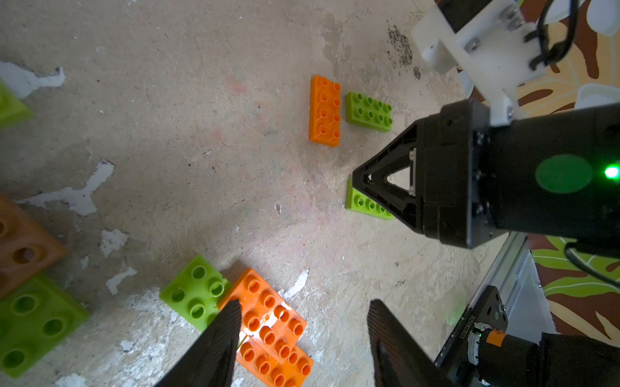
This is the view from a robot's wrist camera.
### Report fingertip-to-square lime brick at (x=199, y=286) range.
It measures 8.9cm.

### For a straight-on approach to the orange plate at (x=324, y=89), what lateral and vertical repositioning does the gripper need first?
Move the gripper 1.7cm to the right and 7.4cm up.

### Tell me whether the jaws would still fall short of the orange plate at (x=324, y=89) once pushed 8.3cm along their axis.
Yes.

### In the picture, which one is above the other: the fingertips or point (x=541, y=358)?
The fingertips appear above point (x=541, y=358) in the picture.

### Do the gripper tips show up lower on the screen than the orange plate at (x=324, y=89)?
Yes.

